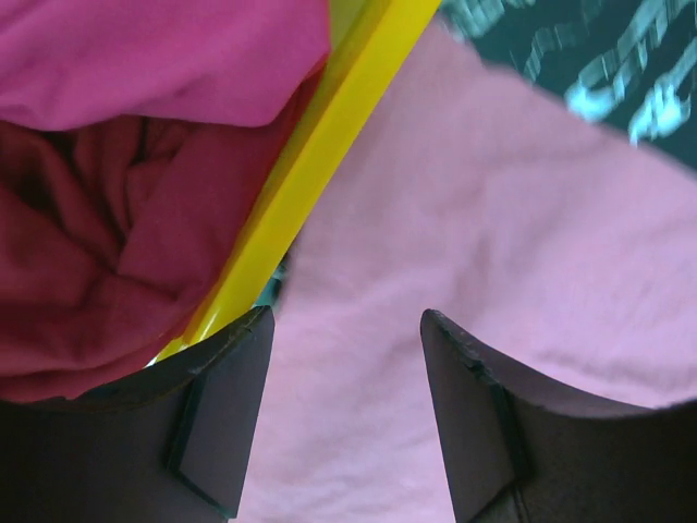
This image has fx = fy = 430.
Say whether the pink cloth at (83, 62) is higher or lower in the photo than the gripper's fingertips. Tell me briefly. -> In the photo, the pink cloth at (83, 62) appears higher than the gripper's fingertips.
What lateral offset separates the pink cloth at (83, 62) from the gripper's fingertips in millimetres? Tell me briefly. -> For the pink cloth at (83, 62): 72mm left.
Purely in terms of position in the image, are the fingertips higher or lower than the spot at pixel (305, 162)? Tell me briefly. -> In the image, the fingertips appear lower than the spot at pixel (305, 162).
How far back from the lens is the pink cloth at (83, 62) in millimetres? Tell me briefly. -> Roughly 116mm from the viewpoint.
